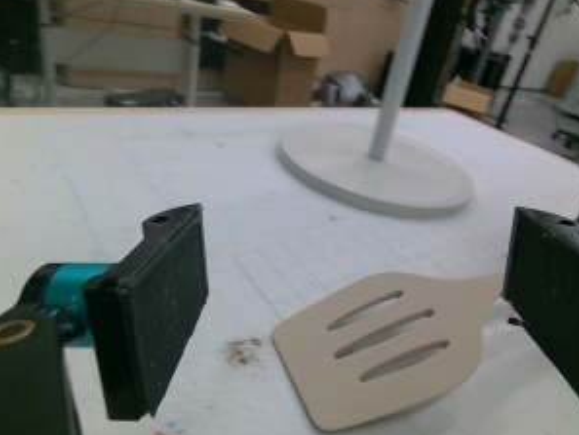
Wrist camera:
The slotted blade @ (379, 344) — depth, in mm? 220 millimeters from the camera.
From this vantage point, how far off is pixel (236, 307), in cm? Maybe 23.8 centimeters.
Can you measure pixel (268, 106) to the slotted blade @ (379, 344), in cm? Approximately 236.0 centimeters.
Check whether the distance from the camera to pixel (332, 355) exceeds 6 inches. Yes.
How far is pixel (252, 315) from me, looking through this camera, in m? I'd say 0.235 meters.
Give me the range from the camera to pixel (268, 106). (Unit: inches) The camera is 97.0 inches from pixel (268, 106).
